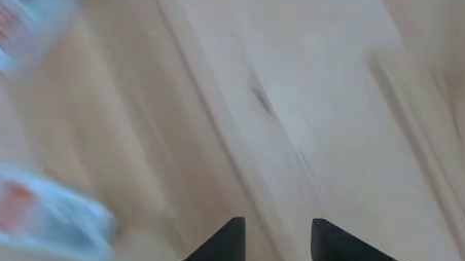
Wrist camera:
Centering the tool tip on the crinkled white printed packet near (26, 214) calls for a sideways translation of 10.7 centimetres to the left.
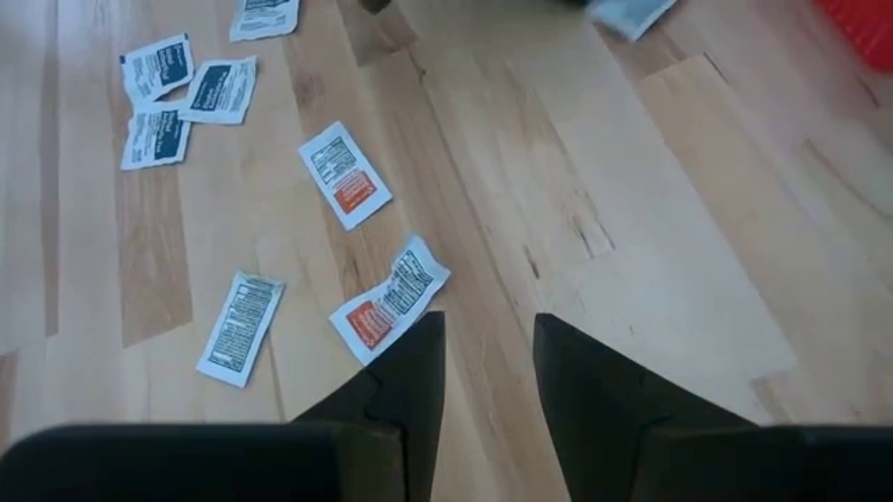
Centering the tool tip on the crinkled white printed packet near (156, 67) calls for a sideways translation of 21.7 centimetres to the left.
